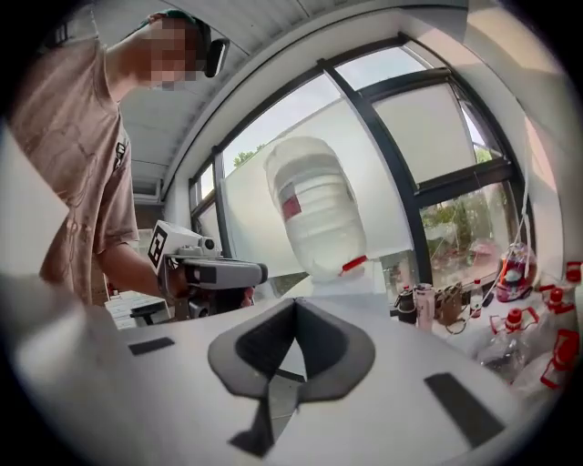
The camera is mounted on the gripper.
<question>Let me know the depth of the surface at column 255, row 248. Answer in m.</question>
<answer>1.34</answer>
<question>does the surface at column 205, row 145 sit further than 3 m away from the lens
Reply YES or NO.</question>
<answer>NO</answer>
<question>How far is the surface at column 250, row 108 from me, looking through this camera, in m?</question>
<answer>1.21</answer>
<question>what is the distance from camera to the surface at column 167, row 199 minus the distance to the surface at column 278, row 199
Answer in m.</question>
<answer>1.69</answer>
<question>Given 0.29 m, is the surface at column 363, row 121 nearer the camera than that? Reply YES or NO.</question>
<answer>NO</answer>
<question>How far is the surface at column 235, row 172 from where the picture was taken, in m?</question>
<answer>1.46</answer>
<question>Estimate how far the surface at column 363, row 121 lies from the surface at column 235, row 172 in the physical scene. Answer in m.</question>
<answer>1.36</answer>
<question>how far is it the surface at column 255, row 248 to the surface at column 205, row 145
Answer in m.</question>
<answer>1.56</answer>
